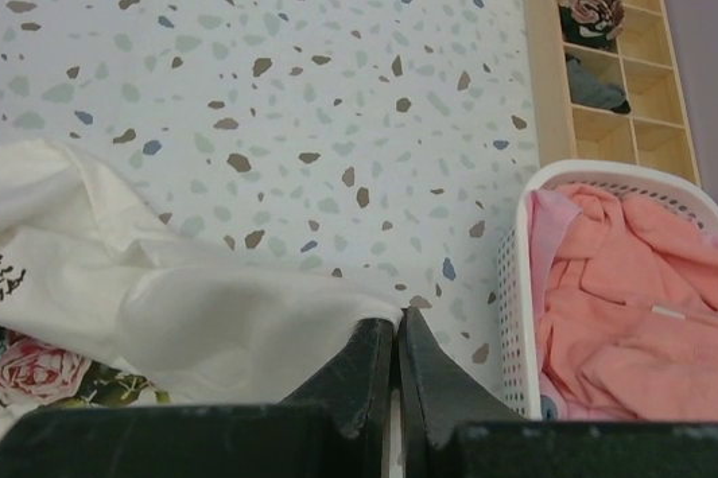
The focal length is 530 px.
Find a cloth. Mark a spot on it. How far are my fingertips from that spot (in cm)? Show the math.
Where the fingertips would meet: pixel (395, 318), depth ≈ 14.9 cm
Cloth: pixel (588, 90), depth ≈ 54.6 cm
Forward = object depth - fingertip depth = 54.6 - 14.9 = 39.7 cm
Right of the fingertips ≈ 19.6 cm
Down from the fingertips ≈ -18.8 cm
Distance = √(forward² + right² + down²) = √(39.7² + 19.6² + (-18.8)²) = 48.1 cm
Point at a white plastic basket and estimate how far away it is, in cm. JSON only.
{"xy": [624, 179], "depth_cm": 47.7}
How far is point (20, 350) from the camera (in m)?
0.354
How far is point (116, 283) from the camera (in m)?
0.363
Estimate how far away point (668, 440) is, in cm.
3.3
